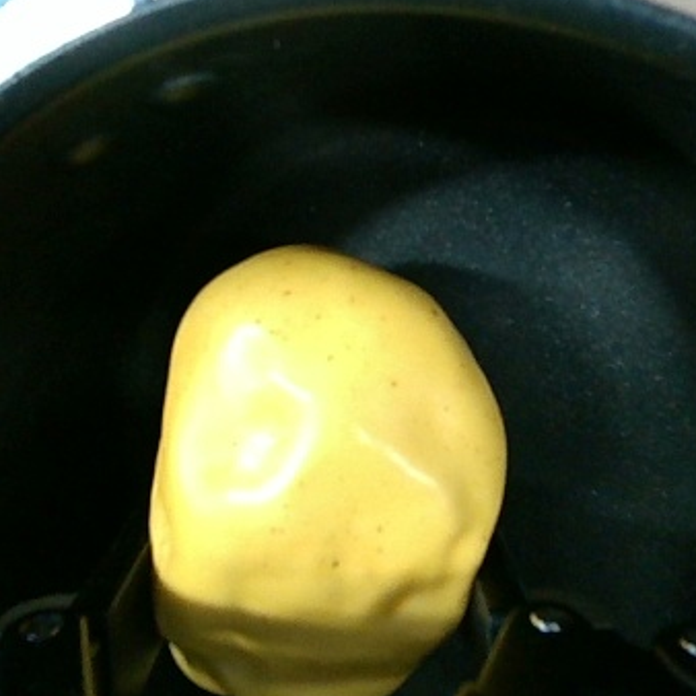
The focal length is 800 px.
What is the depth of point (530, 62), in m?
0.10
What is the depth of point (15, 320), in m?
0.13
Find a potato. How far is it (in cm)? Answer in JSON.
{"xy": [324, 472], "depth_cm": 12.3}
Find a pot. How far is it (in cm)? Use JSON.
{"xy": [688, 357], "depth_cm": 15.4}
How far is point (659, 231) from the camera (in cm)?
15.2
